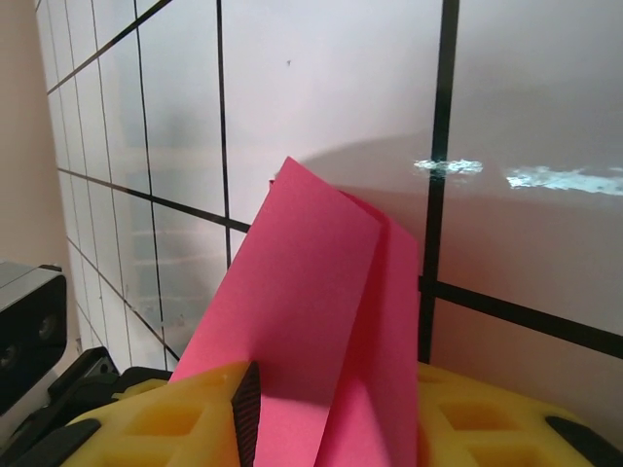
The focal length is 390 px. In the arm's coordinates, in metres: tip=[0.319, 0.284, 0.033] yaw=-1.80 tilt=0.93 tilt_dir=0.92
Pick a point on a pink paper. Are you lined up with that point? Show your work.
Pink paper: at (284, 306)
Where the gripper would land if lowered straight down: (319, 379)
Gap right in the picture ≈ -0.004 m
Gap up in the picture ≈ 0.019 m
Picture right, in the arm's axes = (cos(yaw), sin(yaw)) = (cos(-1.80), sin(-1.80)) = (-0.227, -0.974)
Picture up, in the arm's axes = (-sin(yaw), cos(yaw)) = (0.974, -0.227)
Move = gap right × picture right + gap up × picture up = -0.004 × (-0.227, -0.974) + 0.019 × (0.974, -0.227) = (0.019, 0.000) m
New position = tip + move = (0.319, 0.284) + (0.019, 0.000) = (0.338, 0.284) m
Distance to move = √(0.019² + 0.000²) = 0.019 m
Lined up (within 0.02 m)? 0.019 < 0.02, so yes
